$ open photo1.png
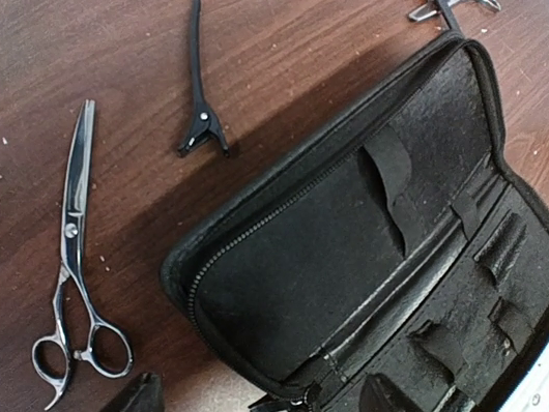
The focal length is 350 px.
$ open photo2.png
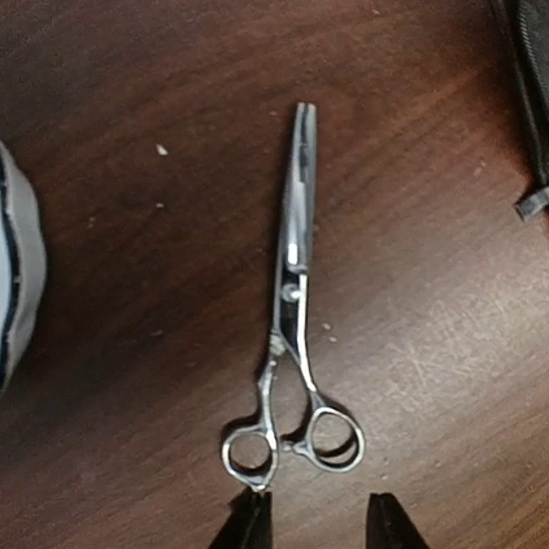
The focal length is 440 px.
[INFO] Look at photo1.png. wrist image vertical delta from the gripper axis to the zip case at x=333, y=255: 0.7 cm up
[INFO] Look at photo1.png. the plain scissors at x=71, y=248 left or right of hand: left
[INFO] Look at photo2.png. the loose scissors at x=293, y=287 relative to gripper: 1.0 cm to the left, 2.0 cm up, 8.5 cm forward
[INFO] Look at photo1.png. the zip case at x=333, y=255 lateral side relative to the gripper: right
